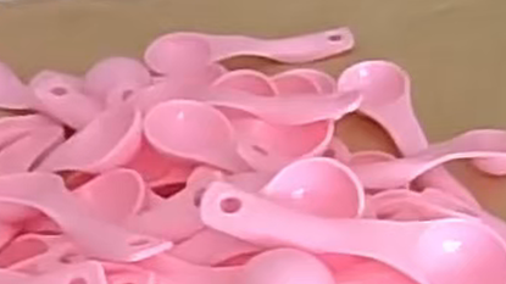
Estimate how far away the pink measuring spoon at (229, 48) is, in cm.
49.2
